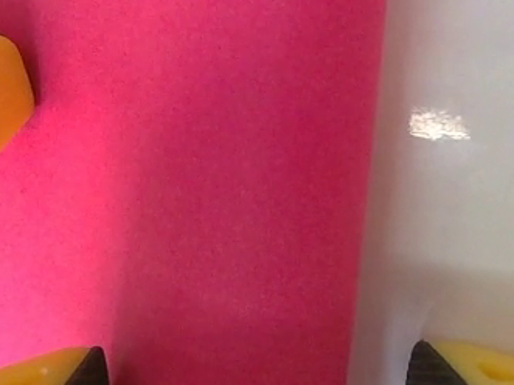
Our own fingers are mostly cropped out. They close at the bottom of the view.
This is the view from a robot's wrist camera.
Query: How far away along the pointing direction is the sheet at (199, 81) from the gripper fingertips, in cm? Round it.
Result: 2 cm
